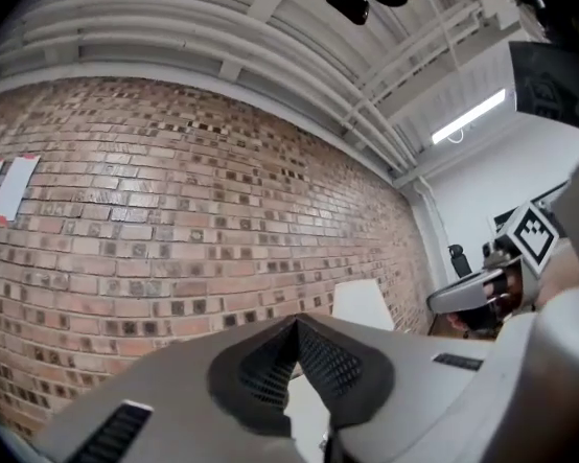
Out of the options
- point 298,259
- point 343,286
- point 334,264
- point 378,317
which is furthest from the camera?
point 334,264

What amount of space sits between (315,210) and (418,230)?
2.604m

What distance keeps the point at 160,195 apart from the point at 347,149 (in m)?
1.729

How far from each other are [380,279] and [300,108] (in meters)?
1.747

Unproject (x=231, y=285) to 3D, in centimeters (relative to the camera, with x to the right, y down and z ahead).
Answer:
(-20.3, 19.1, 51.6)

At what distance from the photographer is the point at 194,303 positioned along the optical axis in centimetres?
42.9

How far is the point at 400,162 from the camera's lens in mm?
1886

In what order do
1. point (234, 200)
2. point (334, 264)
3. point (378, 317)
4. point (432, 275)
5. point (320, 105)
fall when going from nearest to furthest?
1. point (378, 317)
2. point (234, 200)
3. point (334, 264)
4. point (320, 105)
5. point (432, 275)

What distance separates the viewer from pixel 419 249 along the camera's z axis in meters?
2.019

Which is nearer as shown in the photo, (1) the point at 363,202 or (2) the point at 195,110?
(2) the point at 195,110

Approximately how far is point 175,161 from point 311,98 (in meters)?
1.138

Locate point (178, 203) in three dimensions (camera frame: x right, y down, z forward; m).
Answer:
(-0.405, -0.104, 0.499)

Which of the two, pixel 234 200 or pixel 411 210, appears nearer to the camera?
pixel 234 200

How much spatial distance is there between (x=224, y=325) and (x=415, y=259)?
2259mm

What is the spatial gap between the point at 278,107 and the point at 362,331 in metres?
1.533

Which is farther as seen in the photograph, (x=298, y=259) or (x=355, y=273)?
(x=355, y=273)

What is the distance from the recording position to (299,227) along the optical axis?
791 mm

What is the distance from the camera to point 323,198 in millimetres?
993

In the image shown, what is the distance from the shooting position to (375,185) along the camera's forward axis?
5.557ft

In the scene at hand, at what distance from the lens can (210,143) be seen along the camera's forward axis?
65.6 cm

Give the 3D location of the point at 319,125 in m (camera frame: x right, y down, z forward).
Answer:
(0.300, -1.061, 1.404)

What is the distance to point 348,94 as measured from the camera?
3.924 feet

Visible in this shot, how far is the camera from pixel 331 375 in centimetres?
6.3
